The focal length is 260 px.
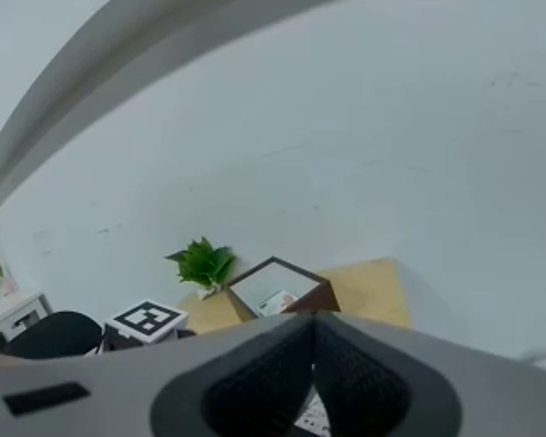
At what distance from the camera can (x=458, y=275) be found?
522 millimetres

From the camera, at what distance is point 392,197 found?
518 mm

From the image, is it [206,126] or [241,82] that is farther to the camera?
[206,126]

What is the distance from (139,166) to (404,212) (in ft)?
2.41

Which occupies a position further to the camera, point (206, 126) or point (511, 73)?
point (206, 126)

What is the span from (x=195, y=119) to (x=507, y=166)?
747 millimetres

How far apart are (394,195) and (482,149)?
219 mm

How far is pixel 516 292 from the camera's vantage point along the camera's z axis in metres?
0.48

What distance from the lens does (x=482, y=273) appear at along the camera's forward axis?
0.50 metres

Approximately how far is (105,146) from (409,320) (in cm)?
94.6

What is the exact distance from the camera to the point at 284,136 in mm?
554

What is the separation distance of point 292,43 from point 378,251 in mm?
516

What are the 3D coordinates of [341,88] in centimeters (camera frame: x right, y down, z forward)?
(13.9, -27.1, 47.7)

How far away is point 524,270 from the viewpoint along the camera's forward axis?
458mm

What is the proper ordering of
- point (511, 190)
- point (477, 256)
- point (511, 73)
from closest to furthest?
1. point (511, 73)
2. point (511, 190)
3. point (477, 256)

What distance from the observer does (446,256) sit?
518 millimetres

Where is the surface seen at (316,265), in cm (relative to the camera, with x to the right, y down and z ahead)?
(10.7, 11.9, 63.7)

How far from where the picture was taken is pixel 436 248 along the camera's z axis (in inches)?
20.49

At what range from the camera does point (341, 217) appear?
0.57 meters

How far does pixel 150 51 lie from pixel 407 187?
0.75 meters

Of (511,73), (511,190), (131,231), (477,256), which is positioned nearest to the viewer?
(511,73)

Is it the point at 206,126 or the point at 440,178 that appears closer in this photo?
the point at 440,178

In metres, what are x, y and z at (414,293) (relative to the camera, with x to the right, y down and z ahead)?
(0.349, 0.198, 0.576)
